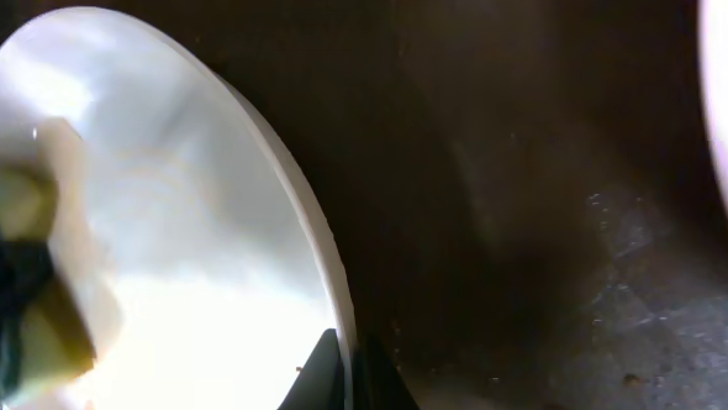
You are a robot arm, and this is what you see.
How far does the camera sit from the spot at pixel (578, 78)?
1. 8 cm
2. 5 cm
1
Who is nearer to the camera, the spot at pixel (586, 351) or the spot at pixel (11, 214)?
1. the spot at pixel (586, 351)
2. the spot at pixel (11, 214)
1
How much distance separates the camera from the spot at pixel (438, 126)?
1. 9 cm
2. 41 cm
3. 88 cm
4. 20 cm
1
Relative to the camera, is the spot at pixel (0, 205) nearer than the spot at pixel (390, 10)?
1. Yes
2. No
2
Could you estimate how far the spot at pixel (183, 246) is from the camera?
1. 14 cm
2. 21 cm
1
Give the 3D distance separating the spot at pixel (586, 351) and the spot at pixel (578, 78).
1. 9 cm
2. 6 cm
2
